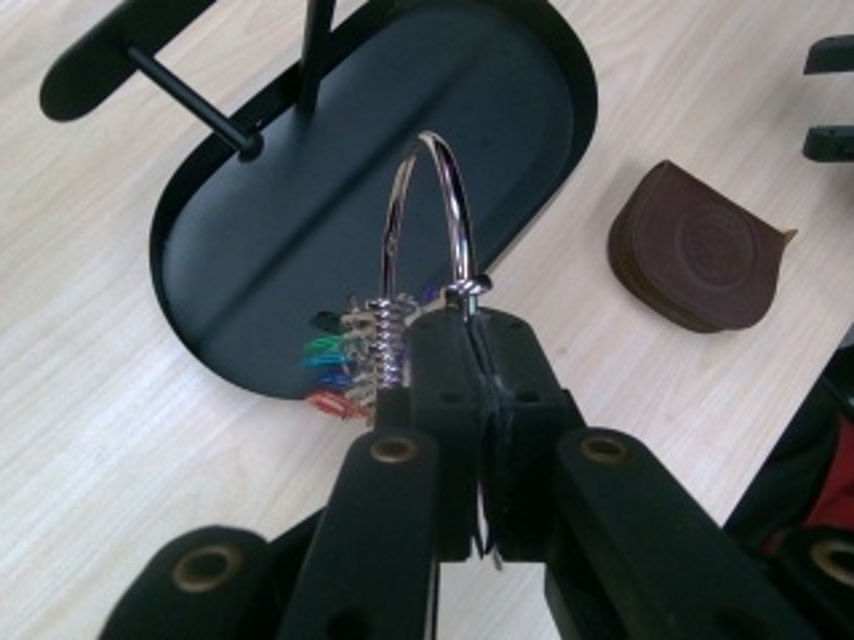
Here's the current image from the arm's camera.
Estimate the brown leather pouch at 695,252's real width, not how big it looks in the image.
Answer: 10.9 cm
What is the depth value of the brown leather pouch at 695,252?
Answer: 35.2 cm
